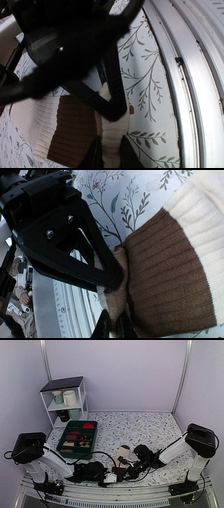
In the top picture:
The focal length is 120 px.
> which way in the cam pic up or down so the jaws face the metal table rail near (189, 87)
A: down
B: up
B: up
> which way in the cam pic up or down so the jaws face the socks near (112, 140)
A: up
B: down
A: up
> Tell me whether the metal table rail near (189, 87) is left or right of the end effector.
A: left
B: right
B: right
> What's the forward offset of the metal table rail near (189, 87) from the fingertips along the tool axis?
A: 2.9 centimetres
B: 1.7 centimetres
B: 1.7 centimetres
